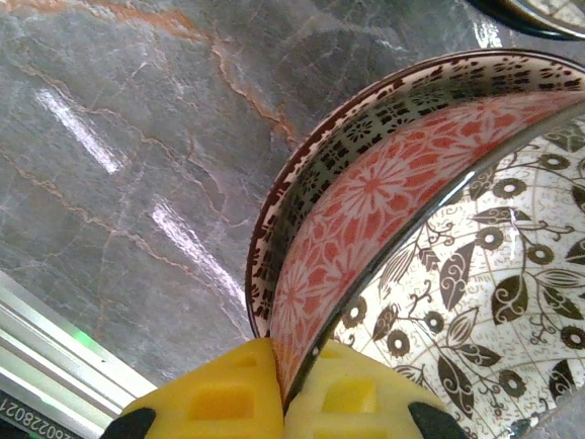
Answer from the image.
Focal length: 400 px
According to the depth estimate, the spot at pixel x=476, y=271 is 14.1cm from the camera.
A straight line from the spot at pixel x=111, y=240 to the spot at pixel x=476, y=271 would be 13.7cm long.
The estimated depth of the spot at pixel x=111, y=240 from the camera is 15.5cm.
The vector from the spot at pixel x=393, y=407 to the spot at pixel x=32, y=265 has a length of 15.0cm.
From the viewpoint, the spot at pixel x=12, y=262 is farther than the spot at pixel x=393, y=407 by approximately 9.0cm.
